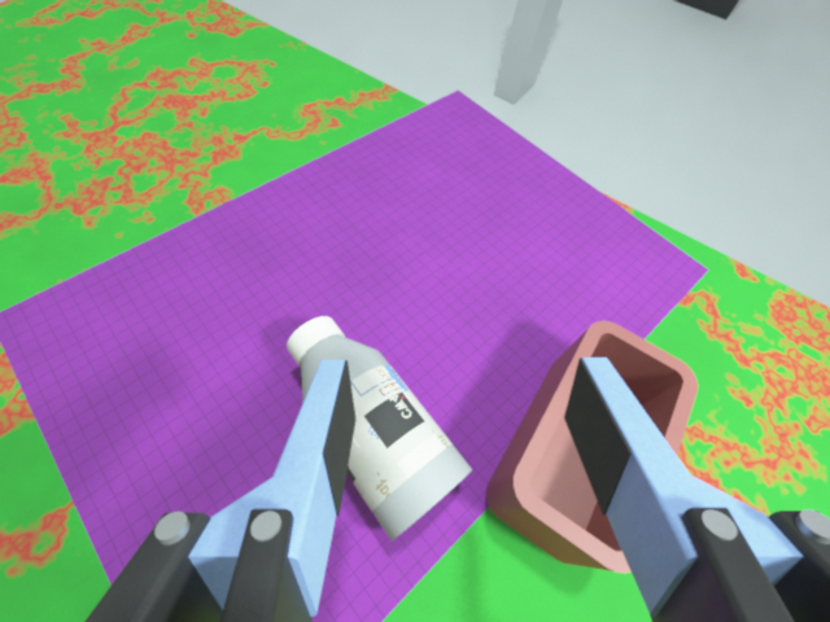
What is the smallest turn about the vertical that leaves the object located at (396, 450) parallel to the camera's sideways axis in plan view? About 52°.
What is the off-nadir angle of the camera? About 30°.
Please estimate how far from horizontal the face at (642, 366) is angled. About 90°.
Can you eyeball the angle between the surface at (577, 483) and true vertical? About 90°.
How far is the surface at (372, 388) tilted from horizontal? About 15°.
